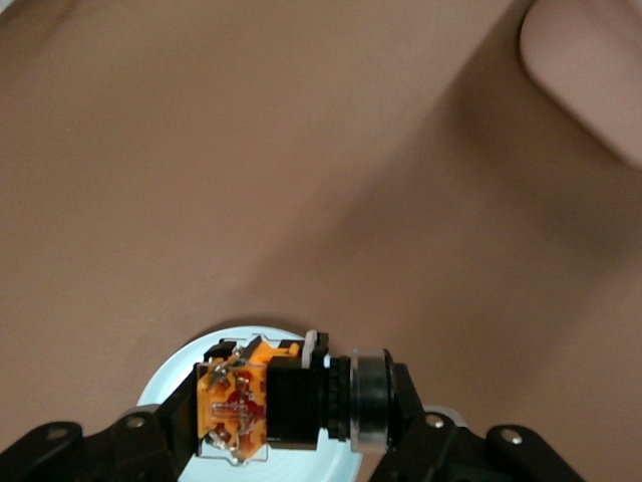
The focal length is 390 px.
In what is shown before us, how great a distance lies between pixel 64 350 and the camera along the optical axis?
1.041ft

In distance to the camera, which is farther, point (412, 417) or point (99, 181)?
point (99, 181)

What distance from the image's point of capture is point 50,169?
31.6 cm

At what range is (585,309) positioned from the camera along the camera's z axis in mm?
363

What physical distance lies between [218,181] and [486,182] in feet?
0.784

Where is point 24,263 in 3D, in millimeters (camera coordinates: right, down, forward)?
(-245, 15, 314)

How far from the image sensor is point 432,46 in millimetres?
349

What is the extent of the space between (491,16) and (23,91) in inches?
16.12

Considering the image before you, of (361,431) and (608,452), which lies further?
(608,452)

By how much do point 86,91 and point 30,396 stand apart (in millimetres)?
254

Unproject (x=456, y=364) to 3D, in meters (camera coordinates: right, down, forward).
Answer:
(0.120, 0.107, 0.351)

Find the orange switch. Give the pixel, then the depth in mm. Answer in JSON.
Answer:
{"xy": [285, 401], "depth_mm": 127}

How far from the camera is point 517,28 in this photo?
35.7cm

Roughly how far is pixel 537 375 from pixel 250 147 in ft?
1.091

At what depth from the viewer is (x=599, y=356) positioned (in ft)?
1.194

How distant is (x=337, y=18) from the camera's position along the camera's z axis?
34.1 cm

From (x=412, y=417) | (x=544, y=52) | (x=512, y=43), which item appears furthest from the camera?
(x=512, y=43)

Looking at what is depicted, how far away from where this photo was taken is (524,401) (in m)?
0.357
